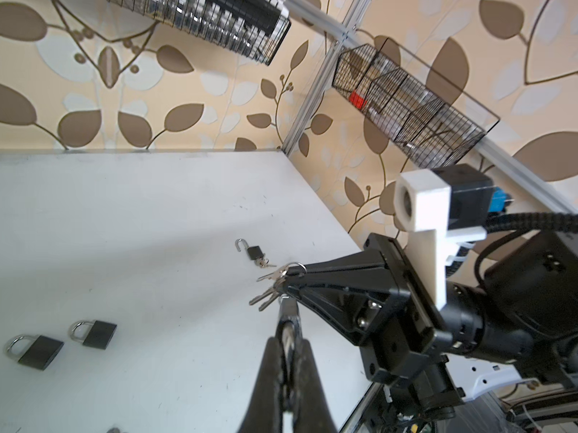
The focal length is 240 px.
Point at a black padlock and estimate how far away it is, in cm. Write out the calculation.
Position in the image: (41, 352)
Endpoints: (10, 342), (54, 357)
Apparent size = √((54 − 10)² + (357 − 342)²) = 46 px
Real size ≈ 5.9 cm
Depth = focal length × real size / apparent size = 240 × 5.9 / 46 = 30.8 cm
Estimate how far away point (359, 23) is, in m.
0.735
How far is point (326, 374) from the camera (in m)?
0.468
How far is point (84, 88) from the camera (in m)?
0.483
